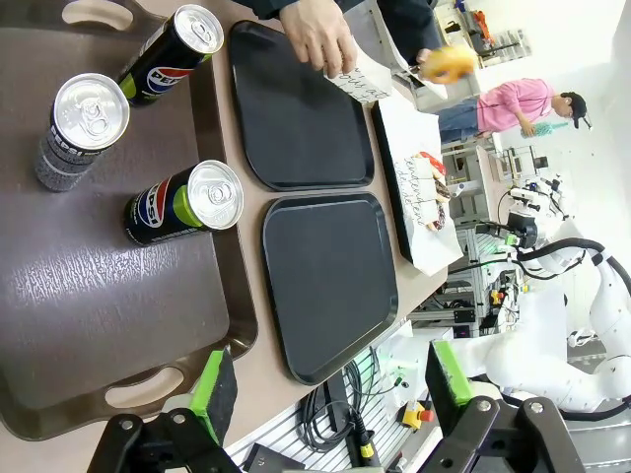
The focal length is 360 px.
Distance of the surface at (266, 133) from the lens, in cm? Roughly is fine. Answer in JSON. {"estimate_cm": 47}
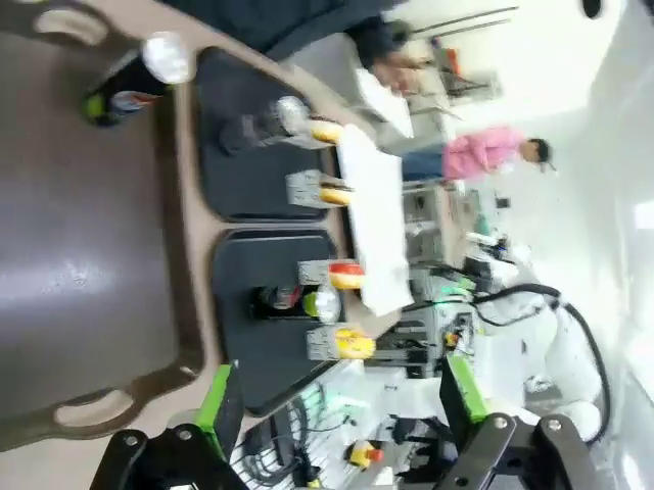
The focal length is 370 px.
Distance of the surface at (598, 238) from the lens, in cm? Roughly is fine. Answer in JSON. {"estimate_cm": 315}
